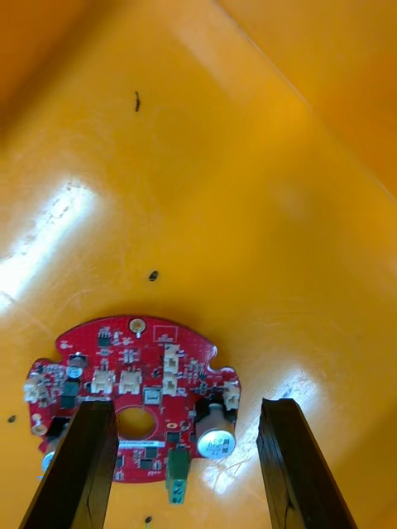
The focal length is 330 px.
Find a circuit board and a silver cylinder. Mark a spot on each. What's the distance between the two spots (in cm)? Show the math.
Circuit board: at (165, 369), depth ≈ 13.5 cm
Silver cylinder: at (214, 436), depth ≈ 12.8 cm
Gap across the image ≈ 3.1 cm
Depth gap = 13.5 − 12.8 = 0.7 cm
Total distance = √(gap across the image² + depth gap²) = √(3.1² + 0.7²) = 3.2 cm
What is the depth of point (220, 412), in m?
0.136
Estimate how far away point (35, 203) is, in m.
0.134
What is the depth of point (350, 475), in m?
0.165
